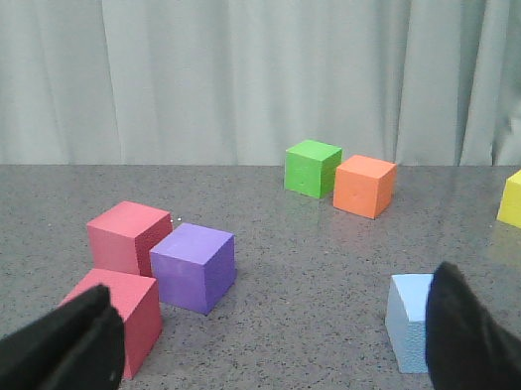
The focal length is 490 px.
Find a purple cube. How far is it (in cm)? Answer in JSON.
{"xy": [194, 270], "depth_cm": 45.4}
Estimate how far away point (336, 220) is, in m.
0.643
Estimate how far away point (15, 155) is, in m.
0.789
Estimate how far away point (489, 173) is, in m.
0.788
